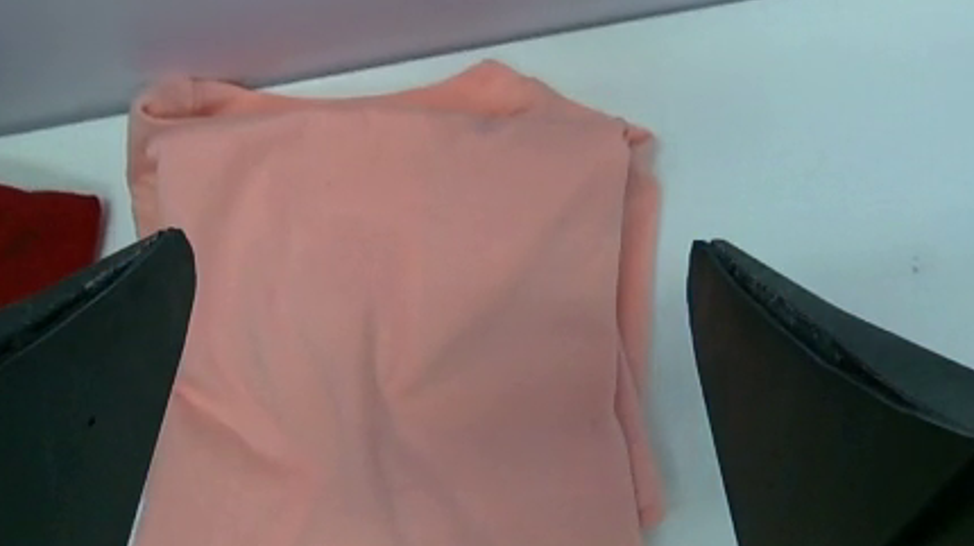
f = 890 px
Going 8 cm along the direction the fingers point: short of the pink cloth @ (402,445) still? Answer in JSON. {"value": false}
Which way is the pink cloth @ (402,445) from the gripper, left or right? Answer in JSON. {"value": "left"}
